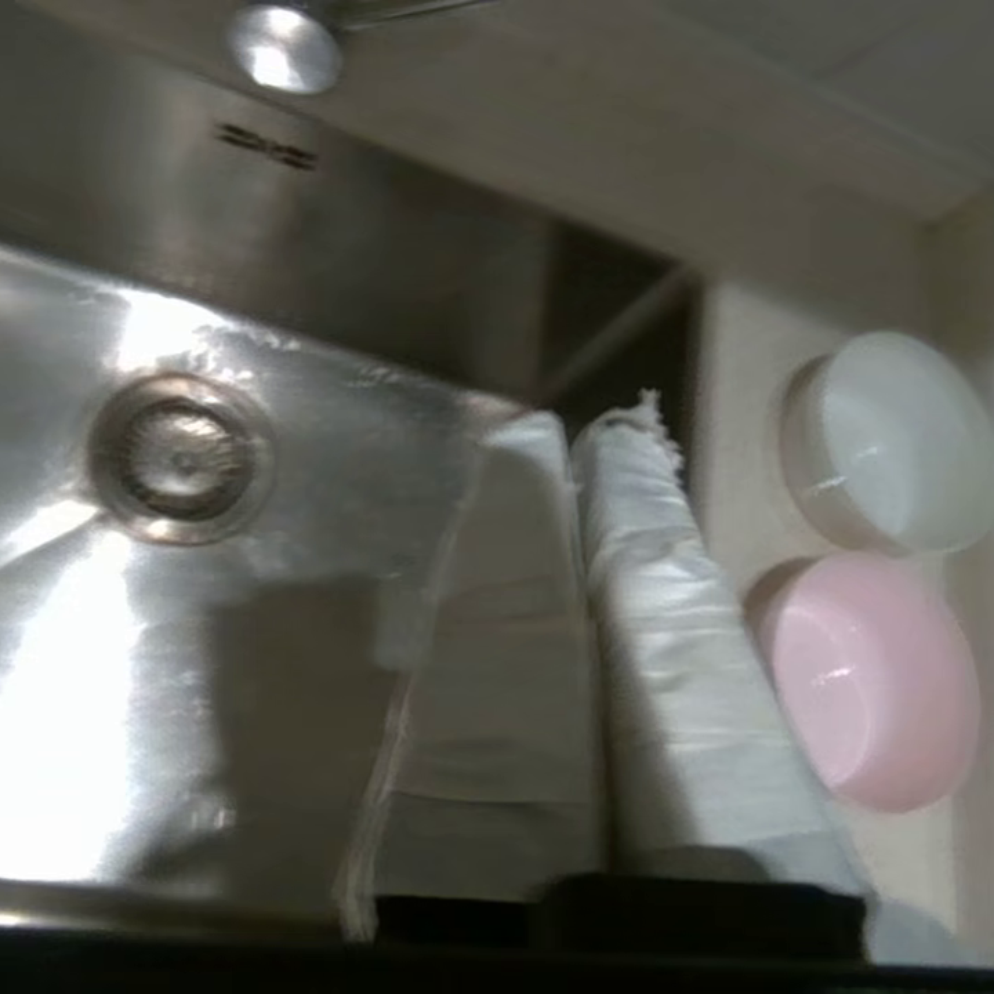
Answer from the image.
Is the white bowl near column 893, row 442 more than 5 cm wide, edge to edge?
Yes
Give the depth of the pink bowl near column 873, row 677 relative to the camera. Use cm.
Around 45.1 cm
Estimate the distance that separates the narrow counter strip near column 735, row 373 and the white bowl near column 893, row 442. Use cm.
Around 9.2 cm
